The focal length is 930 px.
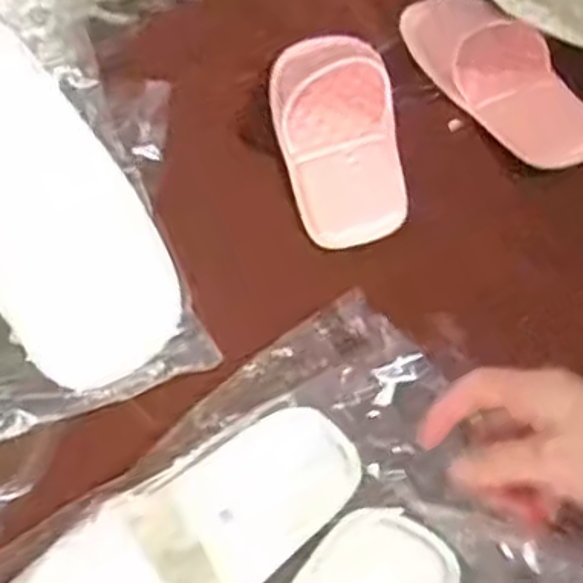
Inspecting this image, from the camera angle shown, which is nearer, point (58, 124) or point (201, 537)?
point (201, 537)

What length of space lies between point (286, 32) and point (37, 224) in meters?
0.32

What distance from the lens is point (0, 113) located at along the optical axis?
2.181 feet

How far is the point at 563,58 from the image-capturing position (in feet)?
2.44

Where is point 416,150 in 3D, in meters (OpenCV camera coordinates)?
(0.101, -0.113, 0.734)

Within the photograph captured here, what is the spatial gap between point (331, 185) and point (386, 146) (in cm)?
5.6

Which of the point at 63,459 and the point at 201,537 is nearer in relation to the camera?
the point at 201,537

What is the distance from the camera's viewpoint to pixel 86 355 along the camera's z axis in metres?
0.62

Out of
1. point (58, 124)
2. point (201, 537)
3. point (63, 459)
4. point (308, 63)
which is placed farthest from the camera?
point (308, 63)

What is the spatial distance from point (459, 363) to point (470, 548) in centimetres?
11.8

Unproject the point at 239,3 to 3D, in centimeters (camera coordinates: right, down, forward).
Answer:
(-4.8, -27.2, 87.8)

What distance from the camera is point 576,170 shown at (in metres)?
0.68

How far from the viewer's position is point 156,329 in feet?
2.12

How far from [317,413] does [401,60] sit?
358 mm

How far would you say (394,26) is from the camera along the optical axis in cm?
82.4

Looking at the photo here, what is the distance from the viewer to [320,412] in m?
0.58

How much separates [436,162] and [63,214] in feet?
0.92

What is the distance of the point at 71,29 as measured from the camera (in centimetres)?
68.5

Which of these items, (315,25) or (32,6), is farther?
(315,25)

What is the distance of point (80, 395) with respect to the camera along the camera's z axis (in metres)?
0.61

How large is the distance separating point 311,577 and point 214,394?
13.8cm

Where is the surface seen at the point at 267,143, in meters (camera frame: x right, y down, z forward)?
(-0.018, -0.121, 0.757)

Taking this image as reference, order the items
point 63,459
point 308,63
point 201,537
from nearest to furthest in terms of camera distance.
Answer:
point 201,537 → point 63,459 → point 308,63
